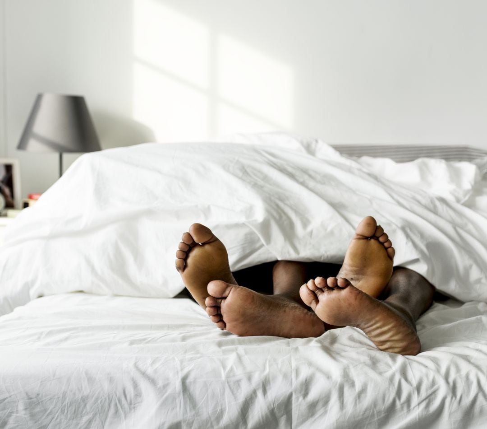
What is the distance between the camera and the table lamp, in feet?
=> 10.8 ft
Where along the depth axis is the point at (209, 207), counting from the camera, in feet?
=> 7.2 ft
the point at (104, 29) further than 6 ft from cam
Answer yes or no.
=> yes
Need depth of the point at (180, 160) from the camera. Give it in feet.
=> 7.7 ft
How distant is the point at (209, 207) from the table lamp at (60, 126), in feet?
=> 4.2 ft
